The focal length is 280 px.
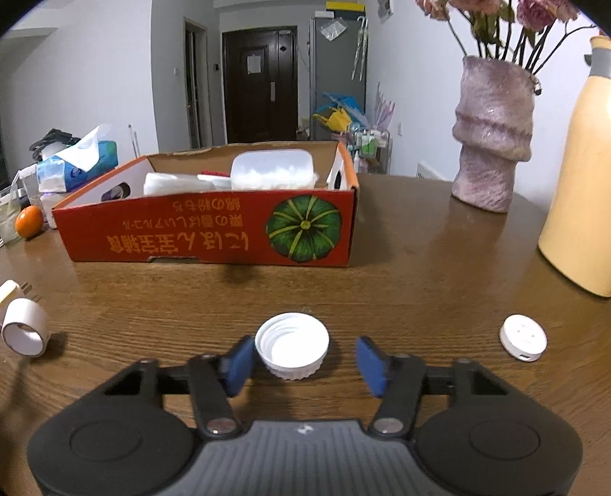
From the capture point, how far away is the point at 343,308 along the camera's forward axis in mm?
203

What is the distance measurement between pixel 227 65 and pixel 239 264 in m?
4.782

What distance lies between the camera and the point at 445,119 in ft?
3.098

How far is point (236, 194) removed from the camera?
0.204 meters

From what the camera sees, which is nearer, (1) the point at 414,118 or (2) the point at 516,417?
(2) the point at 516,417

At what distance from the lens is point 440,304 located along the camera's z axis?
0.205m

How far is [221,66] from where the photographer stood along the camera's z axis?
11.339ft

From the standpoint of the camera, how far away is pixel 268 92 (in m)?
3.805

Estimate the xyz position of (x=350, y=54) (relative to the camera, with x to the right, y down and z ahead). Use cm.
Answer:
(43.5, -217.0, 214.6)

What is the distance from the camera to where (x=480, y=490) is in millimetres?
32

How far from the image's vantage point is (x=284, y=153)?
8.61 inches

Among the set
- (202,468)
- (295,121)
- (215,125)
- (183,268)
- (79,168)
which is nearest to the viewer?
(202,468)

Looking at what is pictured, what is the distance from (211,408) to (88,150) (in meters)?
0.491

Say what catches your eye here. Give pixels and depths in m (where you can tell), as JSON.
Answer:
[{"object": "wooden table", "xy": [420, 267], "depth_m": 0.247}, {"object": "small white disc", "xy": [523, 342], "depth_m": 0.155}, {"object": "yellow flask", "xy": [581, 191]}, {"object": "upturned white bottle cap", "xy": [292, 345], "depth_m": 0.158}, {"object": "white tape roll", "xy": [23, 330]}, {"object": "red cardboard box", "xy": [210, 237], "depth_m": 0.230}]

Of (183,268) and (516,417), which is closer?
(516,417)

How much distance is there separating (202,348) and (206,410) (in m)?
0.118

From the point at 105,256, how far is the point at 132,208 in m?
0.083

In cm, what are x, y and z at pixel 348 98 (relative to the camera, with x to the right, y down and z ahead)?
(36.4, -153.8, 210.8)
